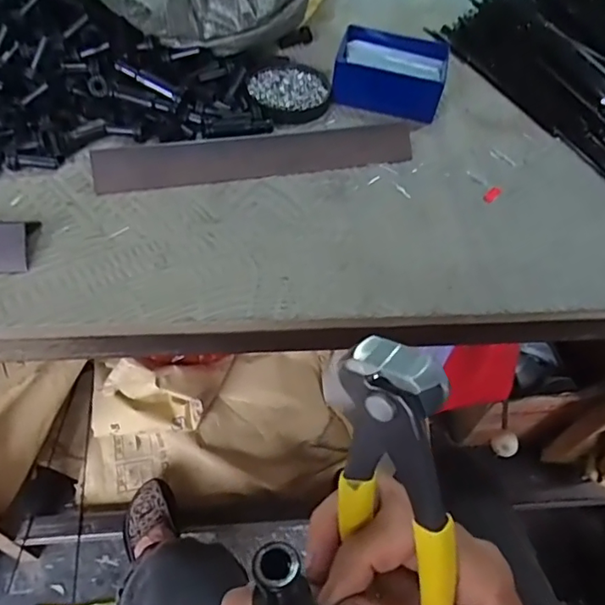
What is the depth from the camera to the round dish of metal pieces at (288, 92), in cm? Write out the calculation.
Opposite edges: (247, 90), (330, 90)
Actual size across the view ~ 8.5 cm
Size in the image = 330 - 247 = 83 px
Focal length ~ 550 px
Depth = focal length * actual size / size in the image = 550 * 8.5 / 83 = 56.3 cm
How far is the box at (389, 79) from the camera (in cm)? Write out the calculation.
Opposite edges: (335, 61), (444, 85)
Actual size across the view ~ 11.5 cm
Size in the image = sqrt((444 - 335)**2 + (85 - 61)**2) = 112 px
Depth = focal length * actual size / size in the image = 550 * 11.5 / 112 = 56.5 cm
